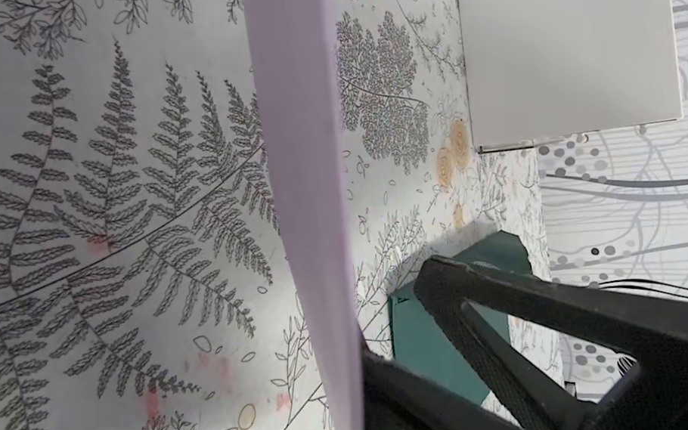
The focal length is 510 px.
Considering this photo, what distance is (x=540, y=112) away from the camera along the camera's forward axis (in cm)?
39.2

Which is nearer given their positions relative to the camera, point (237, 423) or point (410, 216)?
point (237, 423)

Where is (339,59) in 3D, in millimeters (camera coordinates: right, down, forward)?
(-2, -72, 249)

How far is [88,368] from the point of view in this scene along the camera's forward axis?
5.37 inches

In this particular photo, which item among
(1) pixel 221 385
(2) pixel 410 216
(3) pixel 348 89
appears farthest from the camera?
(2) pixel 410 216

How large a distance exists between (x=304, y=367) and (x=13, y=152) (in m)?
0.133

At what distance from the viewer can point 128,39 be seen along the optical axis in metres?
0.149

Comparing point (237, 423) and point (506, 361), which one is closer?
point (506, 361)

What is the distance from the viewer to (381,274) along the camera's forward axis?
275 millimetres

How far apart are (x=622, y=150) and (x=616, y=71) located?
0.324 meters

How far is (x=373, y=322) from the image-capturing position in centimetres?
26.4

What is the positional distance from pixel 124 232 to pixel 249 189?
54 mm

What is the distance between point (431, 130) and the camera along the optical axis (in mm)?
347

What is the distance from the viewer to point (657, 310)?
128 mm

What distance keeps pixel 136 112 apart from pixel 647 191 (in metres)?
0.661

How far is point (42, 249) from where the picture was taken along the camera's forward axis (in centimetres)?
12.7

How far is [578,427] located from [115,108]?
15.9cm

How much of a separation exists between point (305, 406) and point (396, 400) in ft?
0.357

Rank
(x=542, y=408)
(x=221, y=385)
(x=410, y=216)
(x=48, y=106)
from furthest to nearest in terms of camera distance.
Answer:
(x=410, y=216) → (x=221, y=385) → (x=542, y=408) → (x=48, y=106)

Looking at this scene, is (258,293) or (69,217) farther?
(258,293)

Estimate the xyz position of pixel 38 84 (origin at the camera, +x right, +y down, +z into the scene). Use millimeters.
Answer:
(-76, -31, 127)

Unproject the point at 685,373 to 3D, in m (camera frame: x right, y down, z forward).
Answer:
(0.080, 0.035, 0.122)

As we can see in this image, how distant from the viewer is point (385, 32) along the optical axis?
11.57 inches
